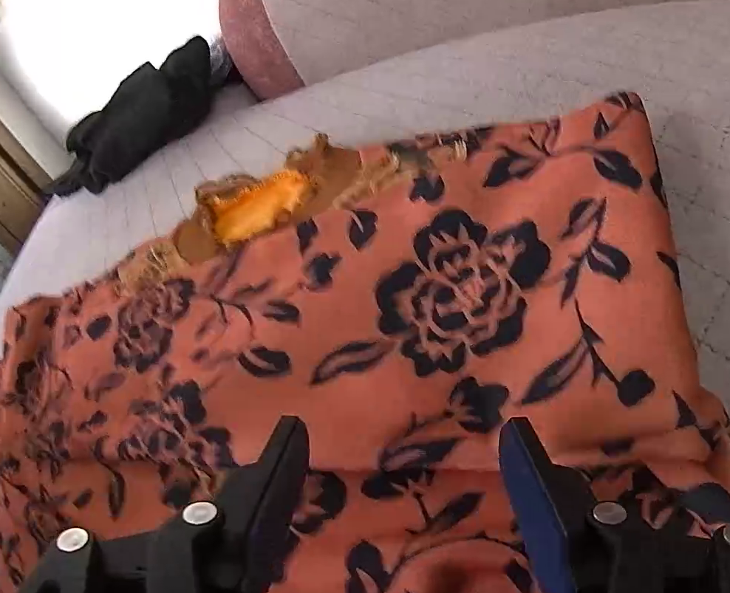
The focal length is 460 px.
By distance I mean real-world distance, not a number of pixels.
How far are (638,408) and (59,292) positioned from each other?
548mm

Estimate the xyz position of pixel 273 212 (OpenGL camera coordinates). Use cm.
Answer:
(-6.5, 5.9, -30.9)

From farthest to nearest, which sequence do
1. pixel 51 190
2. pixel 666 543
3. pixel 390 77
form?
pixel 51 190 > pixel 390 77 > pixel 666 543

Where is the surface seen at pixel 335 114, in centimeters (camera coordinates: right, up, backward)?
(-2.9, 16.2, -38.4)

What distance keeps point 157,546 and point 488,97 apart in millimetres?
318

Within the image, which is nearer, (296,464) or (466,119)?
(296,464)

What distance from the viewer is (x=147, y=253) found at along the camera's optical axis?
1.136ft

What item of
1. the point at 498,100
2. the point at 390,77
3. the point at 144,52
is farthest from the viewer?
the point at 144,52

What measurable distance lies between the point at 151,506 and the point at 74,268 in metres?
0.382

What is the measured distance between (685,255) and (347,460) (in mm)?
161

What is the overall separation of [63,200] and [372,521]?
84.3 cm

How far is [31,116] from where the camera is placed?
0.954 metres

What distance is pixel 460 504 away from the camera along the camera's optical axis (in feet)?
0.448

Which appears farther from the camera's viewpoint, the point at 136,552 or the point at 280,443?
the point at 280,443

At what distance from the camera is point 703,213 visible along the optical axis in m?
0.164

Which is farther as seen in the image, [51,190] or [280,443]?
[51,190]

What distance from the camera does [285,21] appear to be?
1.539 feet

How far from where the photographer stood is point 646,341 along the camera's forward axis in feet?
0.384

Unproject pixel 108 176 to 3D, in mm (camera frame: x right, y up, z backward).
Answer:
(-368, 170, -557)

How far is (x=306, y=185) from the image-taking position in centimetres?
30.3

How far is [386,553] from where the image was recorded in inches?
5.26

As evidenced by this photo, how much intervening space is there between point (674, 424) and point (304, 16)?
0.538m

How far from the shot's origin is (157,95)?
1.696 ft
